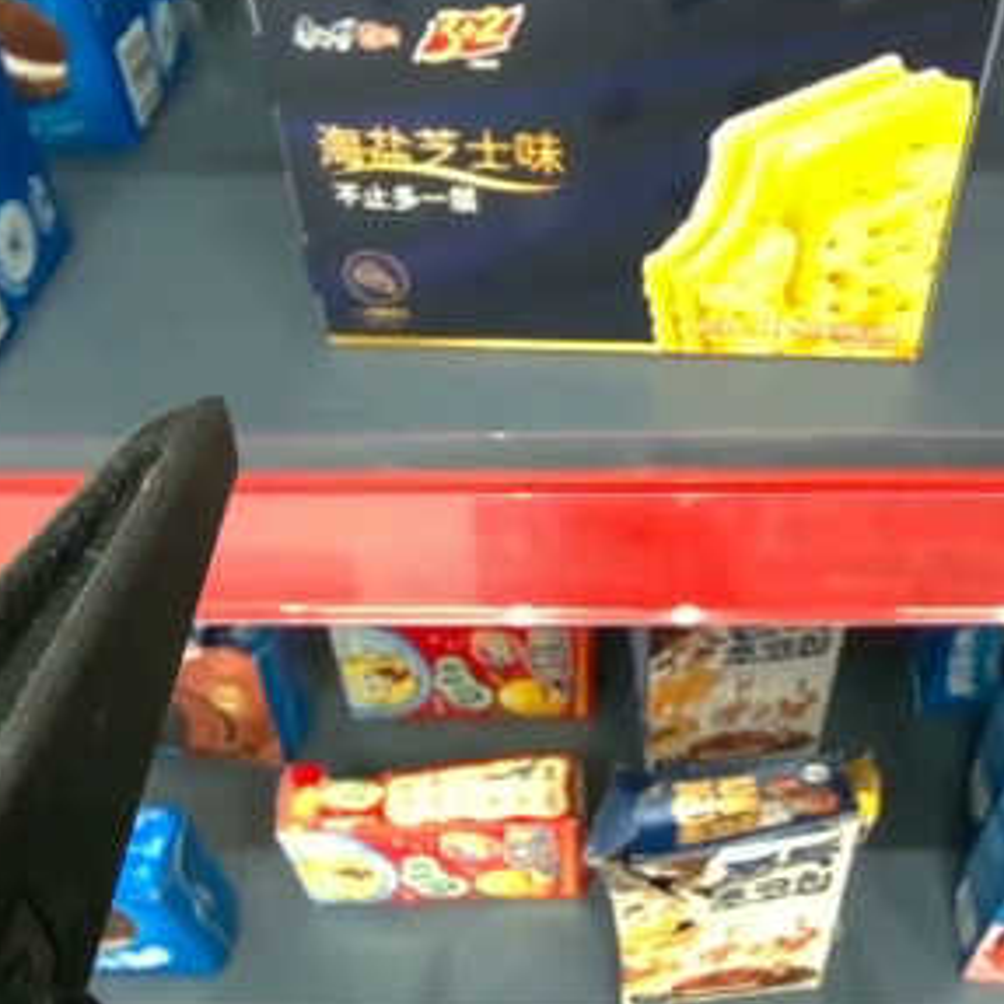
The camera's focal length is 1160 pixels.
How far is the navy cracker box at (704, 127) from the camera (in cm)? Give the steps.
Physical size: about 16.3 cm
Edge pixels: (277, 115), (969, 135)
Apparent size = sqrt((969 - 277)^2 + (135 - 115)^2) = 692 px
Depth = focal length * physical size / apparent size = 1160 * 16.3 / 692 = 27.3 cm
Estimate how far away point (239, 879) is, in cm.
65.6
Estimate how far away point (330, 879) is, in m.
0.619
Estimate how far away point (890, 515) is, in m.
0.292
